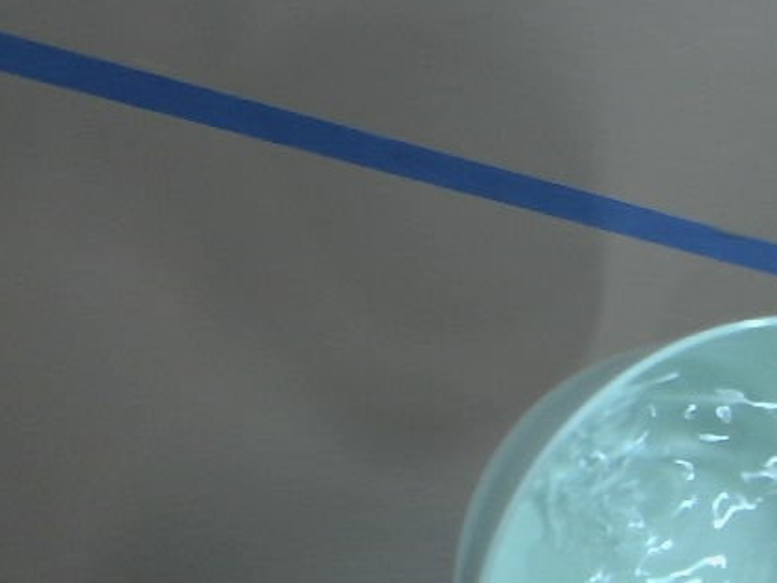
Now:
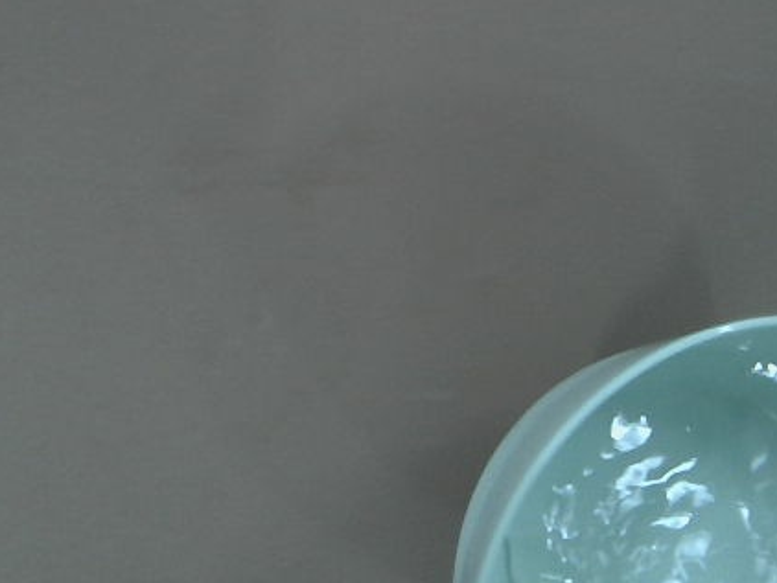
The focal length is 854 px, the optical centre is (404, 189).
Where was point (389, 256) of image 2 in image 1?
out of view
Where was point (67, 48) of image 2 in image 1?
out of view
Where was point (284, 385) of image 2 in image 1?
out of view
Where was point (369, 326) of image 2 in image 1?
out of view
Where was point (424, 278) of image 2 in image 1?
out of view
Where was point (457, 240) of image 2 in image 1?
out of view
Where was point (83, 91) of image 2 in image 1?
out of view
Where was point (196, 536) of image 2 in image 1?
out of view
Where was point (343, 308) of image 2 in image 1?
out of view
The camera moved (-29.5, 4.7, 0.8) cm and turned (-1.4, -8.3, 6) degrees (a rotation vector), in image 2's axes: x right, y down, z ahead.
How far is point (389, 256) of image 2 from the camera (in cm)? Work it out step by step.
Same point in image 1: out of view, so can't triangulate
Depth by eye ≈ 22.4 cm
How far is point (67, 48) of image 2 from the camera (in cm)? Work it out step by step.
Same point in image 1: out of view, so can't triangulate
Depth by eye ≈ 21.4 cm
